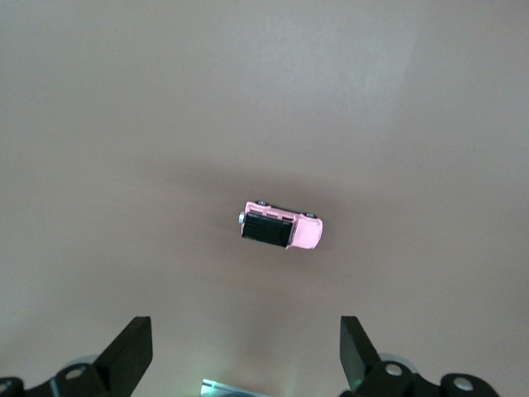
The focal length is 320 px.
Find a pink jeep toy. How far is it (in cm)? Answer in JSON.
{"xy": [267, 223], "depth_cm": 47.8}
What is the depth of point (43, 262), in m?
0.591
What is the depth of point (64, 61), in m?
0.491
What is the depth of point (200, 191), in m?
0.527
